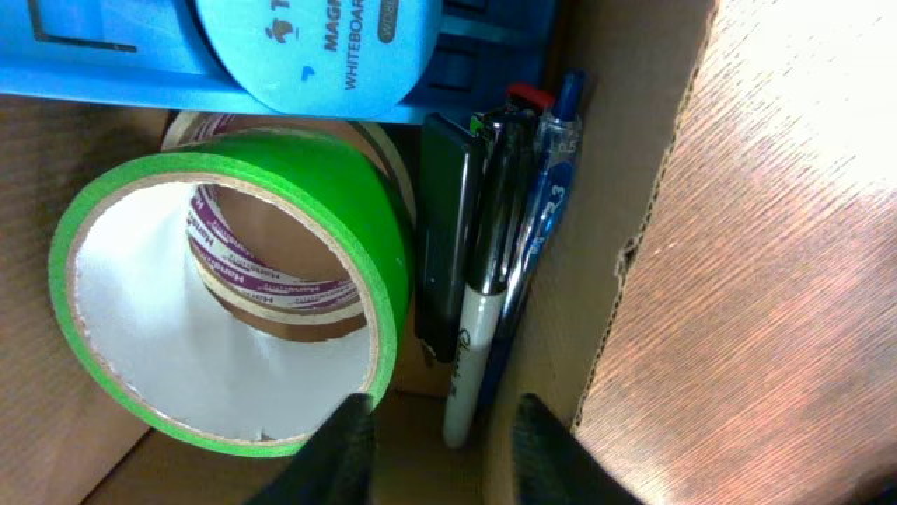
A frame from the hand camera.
(1) Ignoring left-right and up-down, how far ahead of the fingers along the gripper's axis is the green tape roll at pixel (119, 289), in cm?
Solution: 4.2 cm
(2) Project the fingertip-to-blue pen vector onto the approach axis: how long is it, in cm?
Solution: 4.0 cm
(3) up or down in the cam view to aim at the blue pen
Solution: up
(4) Find how much the green tape roll is above or below the end effector axis, per the wrist camera. Report lengths in cm.
Solution: 0.5 cm up
(5) The blue pen: left or right of the hand?
Solution: right
(6) Do you need to move left to be aligned with the green tape roll? Answer yes or no.
Solution: yes
